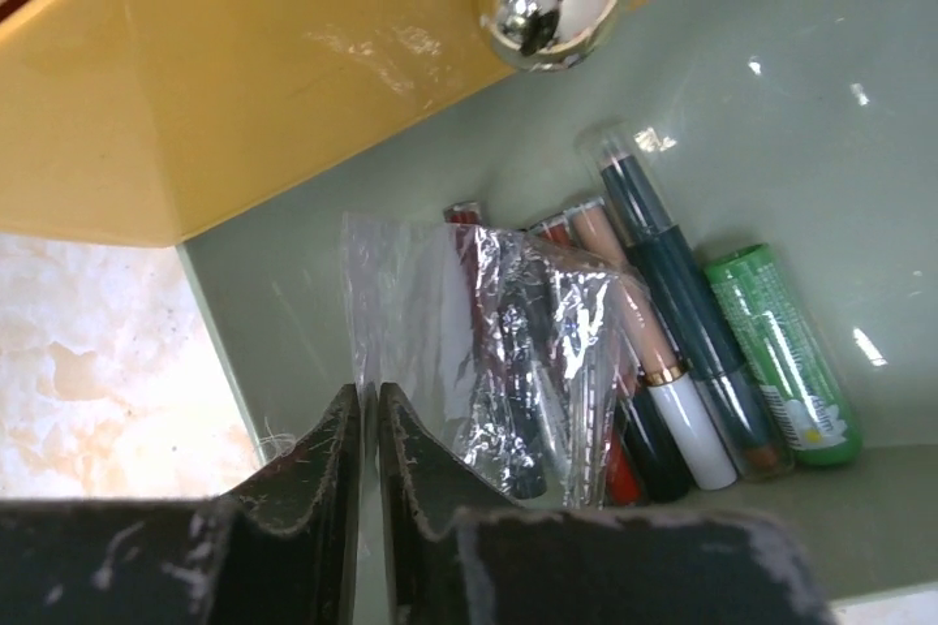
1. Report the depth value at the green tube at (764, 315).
16.7 cm.
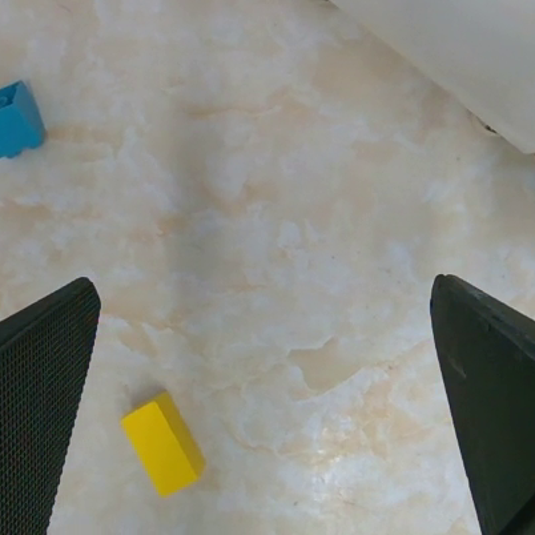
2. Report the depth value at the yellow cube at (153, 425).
32.2 cm.
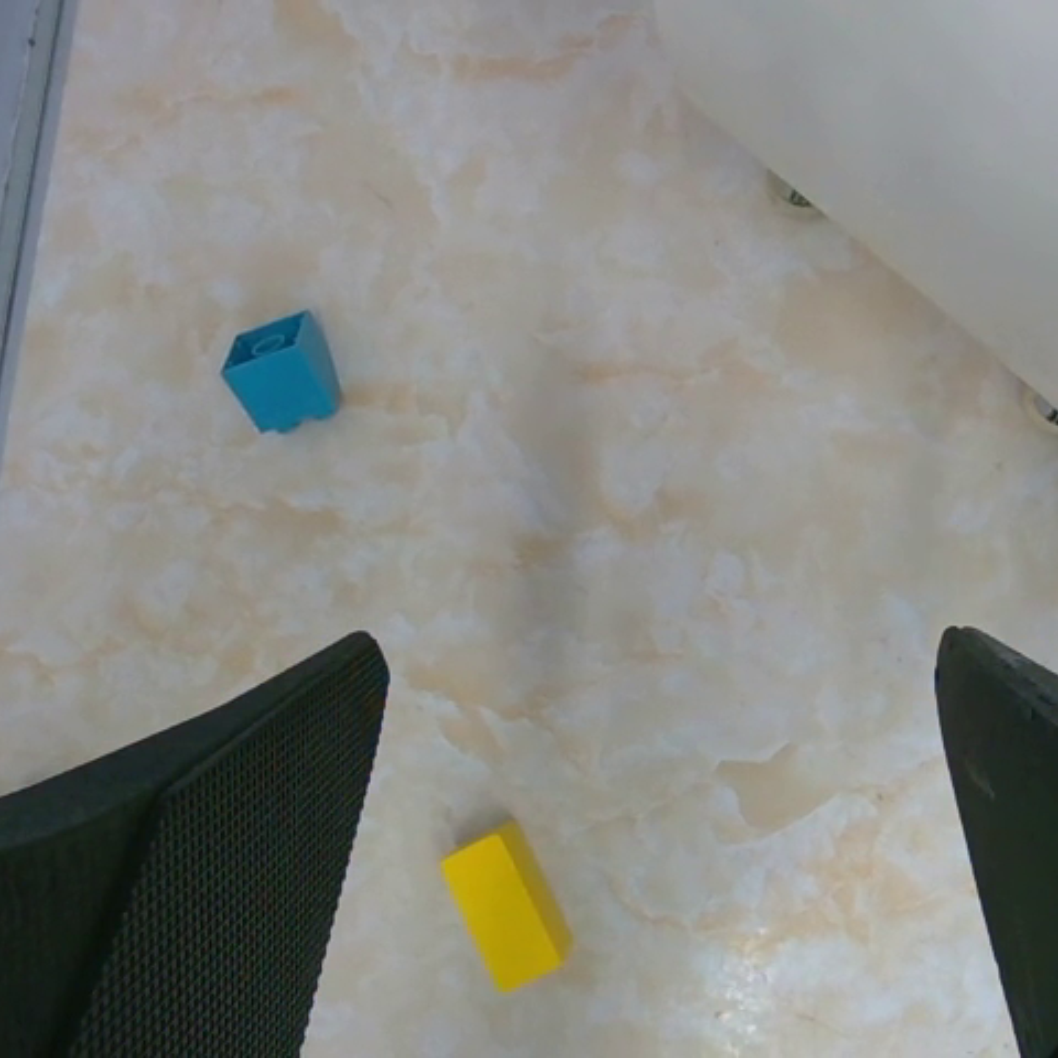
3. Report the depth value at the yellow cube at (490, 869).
32.8 cm.
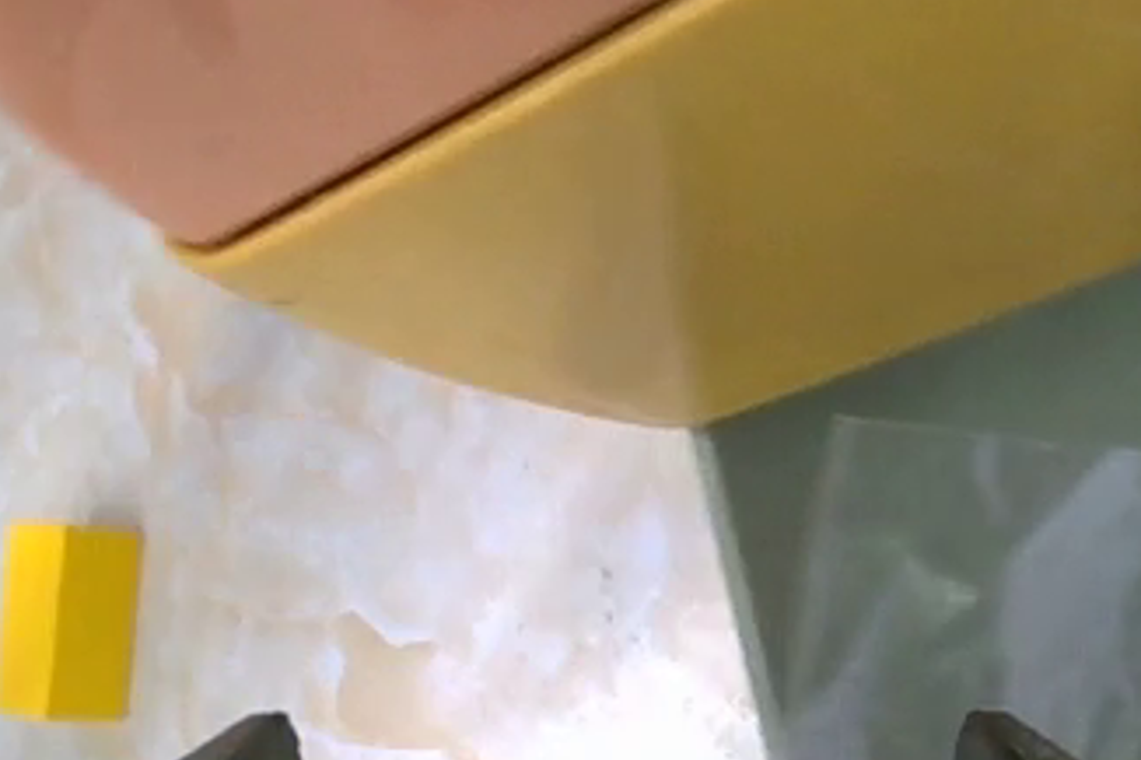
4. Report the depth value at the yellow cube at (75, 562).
38.5 cm.
